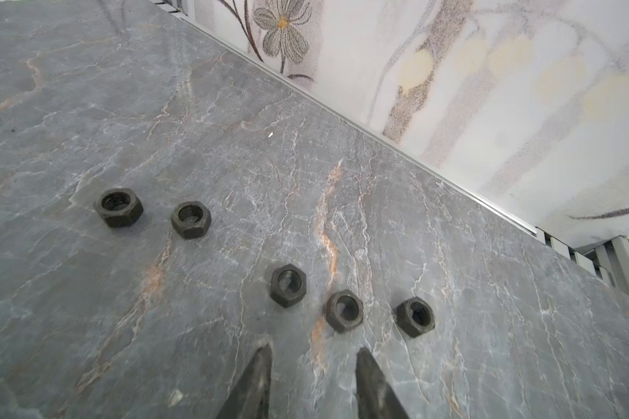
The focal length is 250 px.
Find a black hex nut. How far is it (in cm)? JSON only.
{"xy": [343, 307], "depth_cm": 15.8}
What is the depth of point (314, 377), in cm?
13.3
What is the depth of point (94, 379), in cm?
11.0
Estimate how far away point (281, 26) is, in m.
0.37
